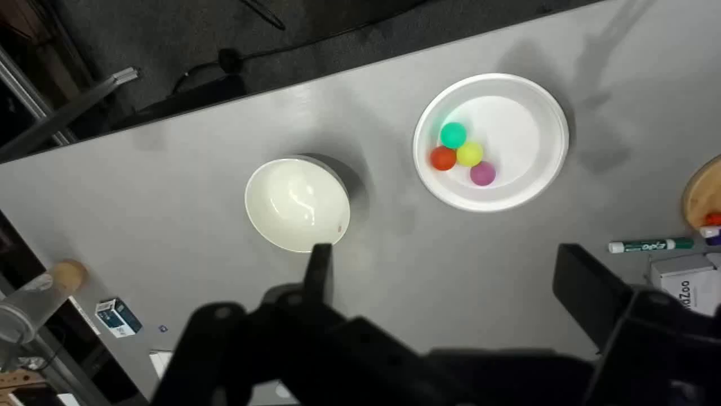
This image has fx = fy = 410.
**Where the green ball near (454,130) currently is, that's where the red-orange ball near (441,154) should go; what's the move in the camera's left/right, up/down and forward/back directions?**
Right: 1.5 centimeters, up: 3.3 centimeters, back: 1.9 centimeters.

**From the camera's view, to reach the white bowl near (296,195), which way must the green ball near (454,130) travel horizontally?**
Left.

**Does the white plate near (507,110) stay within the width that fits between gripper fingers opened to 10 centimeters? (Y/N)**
N.

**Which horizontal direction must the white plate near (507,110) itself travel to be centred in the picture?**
Left.

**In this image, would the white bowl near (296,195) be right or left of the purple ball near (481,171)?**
Left.

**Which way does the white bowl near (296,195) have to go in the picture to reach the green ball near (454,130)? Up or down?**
Up.

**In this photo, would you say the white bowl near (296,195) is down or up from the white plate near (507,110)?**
Down.

